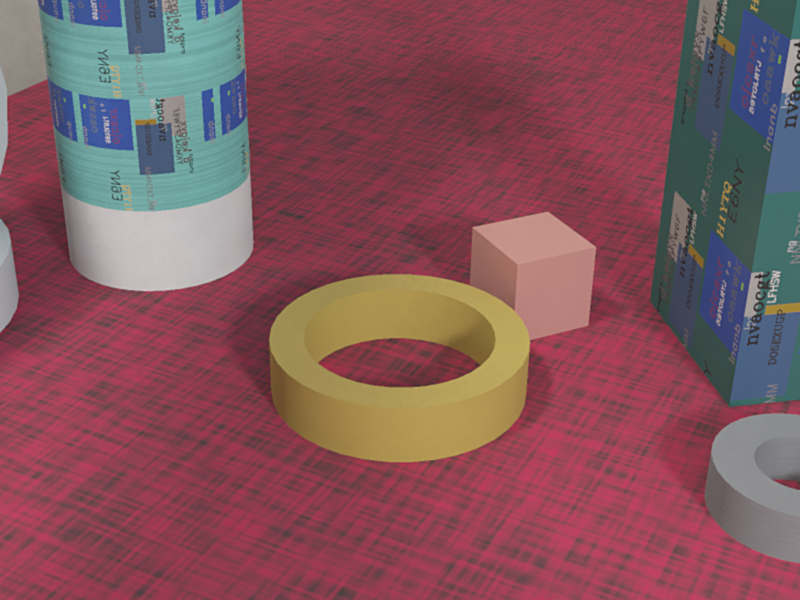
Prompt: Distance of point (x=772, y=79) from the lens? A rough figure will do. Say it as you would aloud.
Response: Eighteen inches.

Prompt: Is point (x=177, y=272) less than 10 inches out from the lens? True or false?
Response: False.

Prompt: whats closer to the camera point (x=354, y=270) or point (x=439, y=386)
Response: Point (x=439, y=386).

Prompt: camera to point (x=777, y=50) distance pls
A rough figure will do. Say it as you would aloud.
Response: Seventeen inches.

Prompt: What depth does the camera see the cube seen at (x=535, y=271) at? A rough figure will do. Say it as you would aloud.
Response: Twenty-one inches.

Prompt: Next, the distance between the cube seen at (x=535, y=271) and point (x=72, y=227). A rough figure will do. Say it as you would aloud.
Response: Eight inches.

